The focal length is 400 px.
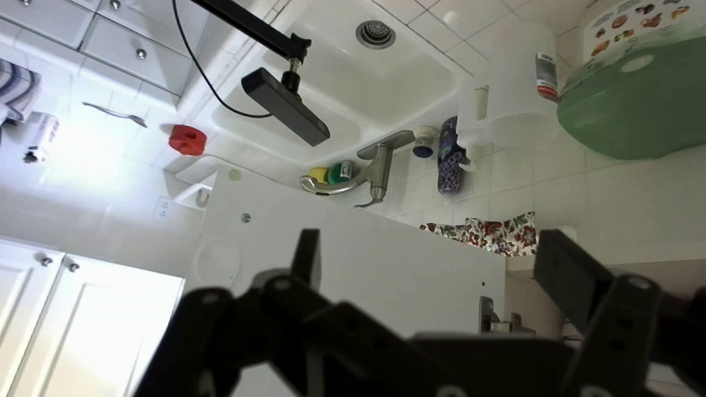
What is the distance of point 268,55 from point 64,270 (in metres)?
1.012

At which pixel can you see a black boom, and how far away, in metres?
(286, 105), 0.569 metres

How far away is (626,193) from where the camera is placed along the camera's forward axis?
0.732 metres

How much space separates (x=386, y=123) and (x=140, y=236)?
1.241m

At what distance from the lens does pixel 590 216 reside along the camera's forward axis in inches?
30.27

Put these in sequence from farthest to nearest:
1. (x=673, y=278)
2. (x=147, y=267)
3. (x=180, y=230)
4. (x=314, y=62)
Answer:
(x=180, y=230), (x=147, y=267), (x=314, y=62), (x=673, y=278)

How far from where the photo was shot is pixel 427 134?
1181mm

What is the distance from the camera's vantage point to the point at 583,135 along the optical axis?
0.699 m

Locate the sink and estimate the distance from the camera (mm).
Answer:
[359, 77], 1281 mm

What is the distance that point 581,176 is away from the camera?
81.3cm

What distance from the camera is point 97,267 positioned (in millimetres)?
1399

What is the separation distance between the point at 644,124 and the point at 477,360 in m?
0.718

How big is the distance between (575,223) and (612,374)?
81.0cm

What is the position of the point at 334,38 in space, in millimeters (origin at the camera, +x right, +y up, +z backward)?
(-60, 478, -1203)

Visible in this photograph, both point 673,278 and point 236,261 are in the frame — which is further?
point 673,278

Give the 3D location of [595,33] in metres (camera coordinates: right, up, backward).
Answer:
(0.396, 0.271, -0.664)

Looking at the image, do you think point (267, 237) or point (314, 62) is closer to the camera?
point (267, 237)

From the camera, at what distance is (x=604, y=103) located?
63.2 centimetres

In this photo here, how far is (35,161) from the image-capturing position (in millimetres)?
1596
